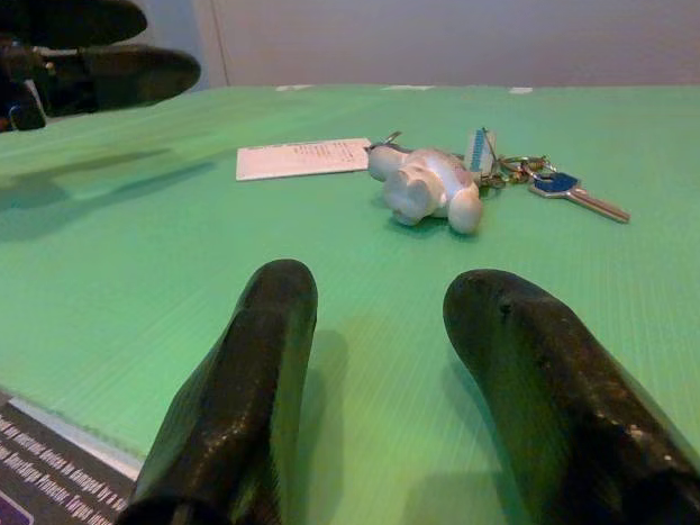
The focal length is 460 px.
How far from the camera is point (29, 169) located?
0.266 meters

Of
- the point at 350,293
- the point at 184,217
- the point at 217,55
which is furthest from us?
the point at 217,55

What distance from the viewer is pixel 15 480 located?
89 millimetres

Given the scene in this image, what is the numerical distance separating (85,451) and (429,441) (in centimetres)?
7.1

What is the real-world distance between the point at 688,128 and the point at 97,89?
1.031ft

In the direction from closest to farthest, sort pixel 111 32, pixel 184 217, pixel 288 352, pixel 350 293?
pixel 288 352 < pixel 350 293 < pixel 184 217 < pixel 111 32

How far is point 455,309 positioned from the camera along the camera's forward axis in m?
0.107

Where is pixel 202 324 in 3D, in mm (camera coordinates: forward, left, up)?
(128, 42, -18)

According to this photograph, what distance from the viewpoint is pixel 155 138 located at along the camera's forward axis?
31.6 cm

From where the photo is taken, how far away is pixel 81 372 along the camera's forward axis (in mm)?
114

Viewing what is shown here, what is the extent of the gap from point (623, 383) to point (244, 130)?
0.299m

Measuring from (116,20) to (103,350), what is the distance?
19.7 cm

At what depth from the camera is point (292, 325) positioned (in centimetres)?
8.2

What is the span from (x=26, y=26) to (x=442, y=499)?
250 mm

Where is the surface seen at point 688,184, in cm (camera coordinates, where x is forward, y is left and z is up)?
(19.0, -14.3, 3.3)

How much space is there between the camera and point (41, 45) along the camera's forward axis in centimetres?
21.8

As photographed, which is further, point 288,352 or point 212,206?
point 212,206

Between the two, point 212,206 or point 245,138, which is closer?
point 212,206

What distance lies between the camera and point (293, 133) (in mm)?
295

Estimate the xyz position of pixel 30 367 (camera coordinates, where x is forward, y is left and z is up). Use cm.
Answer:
(11.7, 8.2, -2.7)

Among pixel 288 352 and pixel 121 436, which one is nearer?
pixel 288 352

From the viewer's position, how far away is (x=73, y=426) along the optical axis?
99mm

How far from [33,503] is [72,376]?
3.4cm
